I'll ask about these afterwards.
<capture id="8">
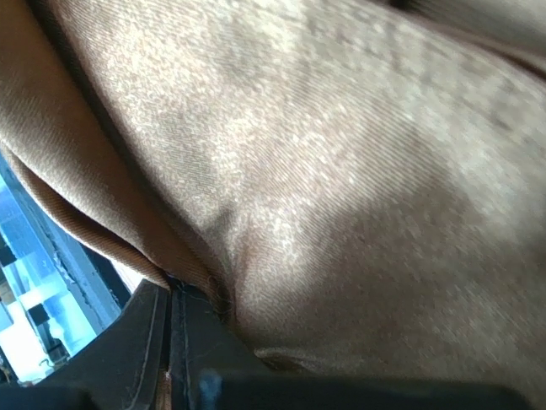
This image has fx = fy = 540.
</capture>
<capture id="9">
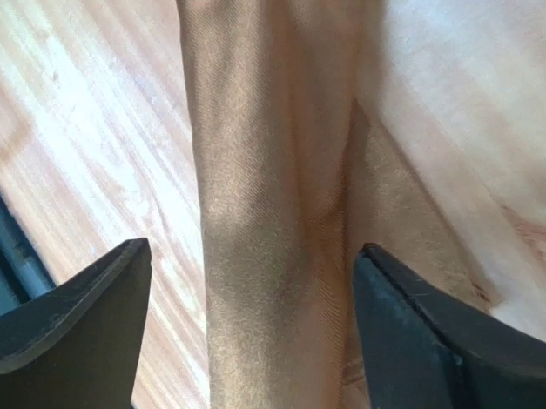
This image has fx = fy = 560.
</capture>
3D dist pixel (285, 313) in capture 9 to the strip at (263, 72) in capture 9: 0.075 metres.
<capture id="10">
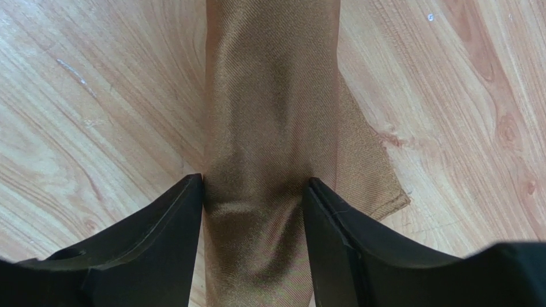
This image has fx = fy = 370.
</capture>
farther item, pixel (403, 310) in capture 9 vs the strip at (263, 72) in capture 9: The strip at (263, 72) in capture 9.
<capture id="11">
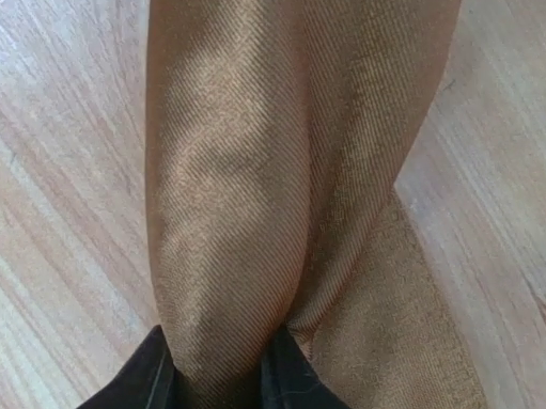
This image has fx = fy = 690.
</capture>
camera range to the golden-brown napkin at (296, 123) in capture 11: 0.109 metres.
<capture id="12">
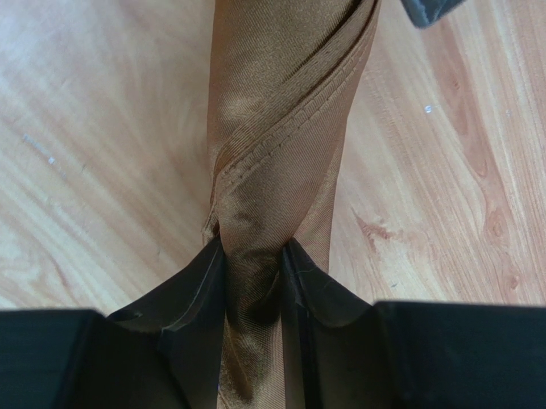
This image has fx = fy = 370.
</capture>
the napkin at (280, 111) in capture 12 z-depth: 0.109 metres.
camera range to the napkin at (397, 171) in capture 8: 0.077 metres.
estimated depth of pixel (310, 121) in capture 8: 0.084 metres.
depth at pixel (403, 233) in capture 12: 0.184 metres.
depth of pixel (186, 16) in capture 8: 0.091 metres.
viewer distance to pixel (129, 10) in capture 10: 0.133 metres.
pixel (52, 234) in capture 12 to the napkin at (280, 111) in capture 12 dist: 0.095 metres.
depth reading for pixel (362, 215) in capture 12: 0.172 metres.
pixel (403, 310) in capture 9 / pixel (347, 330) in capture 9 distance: 0.100 metres.
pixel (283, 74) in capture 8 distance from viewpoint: 0.083 metres.
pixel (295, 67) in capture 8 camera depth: 0.081 metres.
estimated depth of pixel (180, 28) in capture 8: 0.093 metres.
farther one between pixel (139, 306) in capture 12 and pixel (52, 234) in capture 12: Pixel (52, 234) in capture 12.
